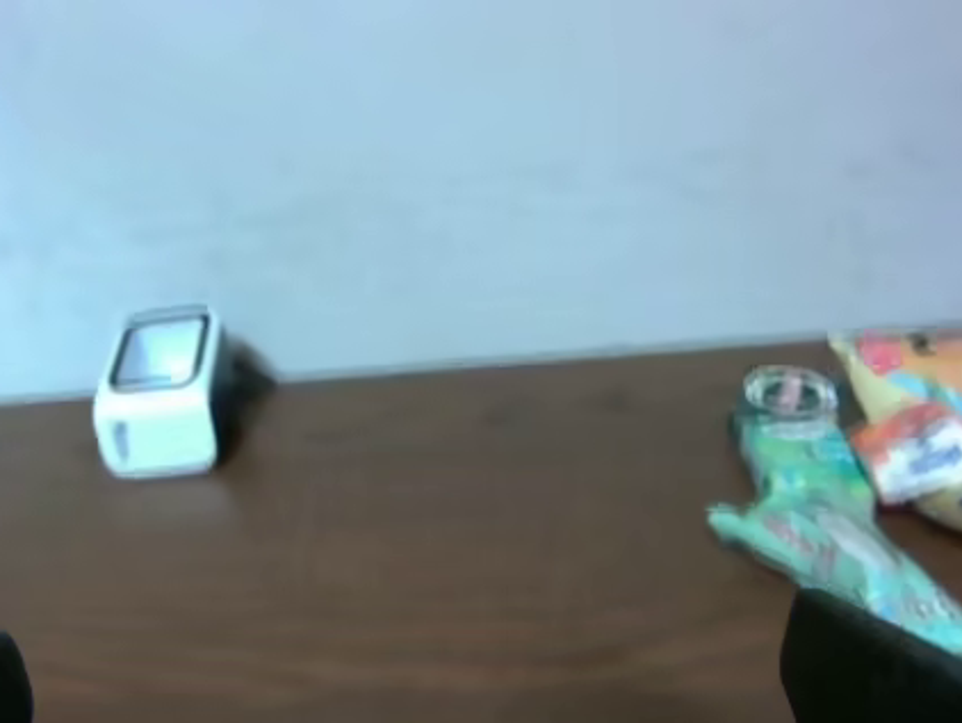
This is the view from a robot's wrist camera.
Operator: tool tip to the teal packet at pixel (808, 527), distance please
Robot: 0.335 metres.
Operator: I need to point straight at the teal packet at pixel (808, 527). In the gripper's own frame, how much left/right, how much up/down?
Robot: 0.205 metres right / 0.130 metres down.
